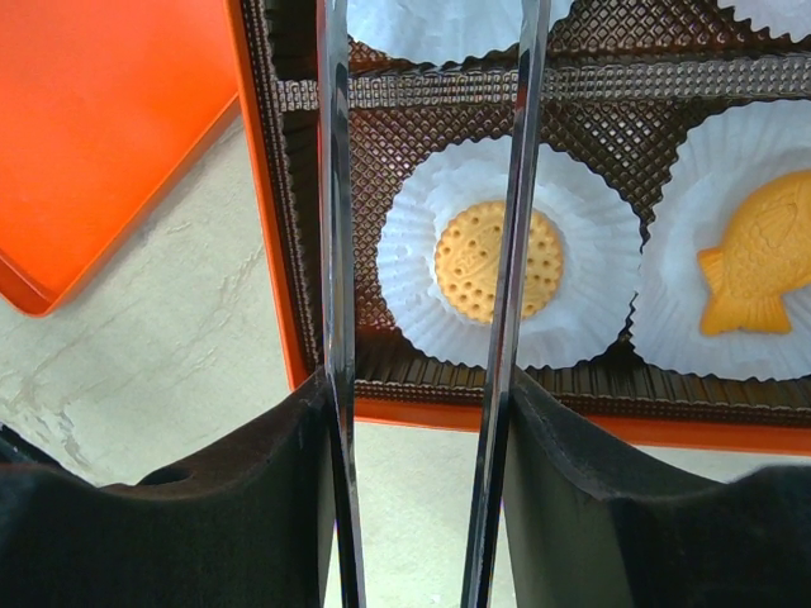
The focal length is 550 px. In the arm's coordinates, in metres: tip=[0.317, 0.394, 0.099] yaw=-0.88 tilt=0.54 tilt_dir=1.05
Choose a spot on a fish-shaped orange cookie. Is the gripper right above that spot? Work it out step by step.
Fish-shaped orange cookie: pixel (793, 222)
Going straight down, the gripper lands at: (458, 285)
Error right in the image ≈ 0.108 m
Error up in the image ≈ 0.030 m
Image right, in the arm's axes = (cos(yaw), sin(yaw)) = (cos(-0.88), sin(-0.88)) = (0.637, -0.771)
Image up, in the arm's axes = (-sin(yaw), cos(yaw)) = (0.771, 0.637)
Move = error right × image right + error up × image up = 0.108 × (0.637, -0.771) + 0.030 × (0.771, 0.637) = (0.092, -0.064) m
New position = tip + move = (0.317, 0.394) + (0.092, -0.064) = (0.409, 0.330) m
Distance to move = √(0.092² + (-0.064)²) = 0.112 m
Lined up (within 0.02 m)? 0.112 ≥ 0.02, so no
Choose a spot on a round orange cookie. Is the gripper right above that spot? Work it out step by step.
Round orange cookie: pixel (469, 241)
Going straight down, the gripper lands at: (458, 285)
Error right in the image ≈ 0.003 m
Error up in the image ≈ 0.017 m
Image right, in the arm's axes = (cos(yaw), sin(yaw)) = (cos(-0.88), sin(-0.88)) = (0.637, -0.771)
Image up, in the arm's axes = (-sin(yaw), cos(yaw)) = (0.771, 0.637)
Move = error right × image right + error up × image up = 0.003 × (0.637, -0.771) + 0.017 × (0.771, 0.637) = (0.015, 0.009) m
New position = tip + move = (0.317, 0.394) + (0.015, 0.009) = (0.332, 0.403) m
Distance to move = √(0.015² + 0.009²) = 0.017 m
Lined up (within 0.02 m)? 0.017 < 0.02, so yes
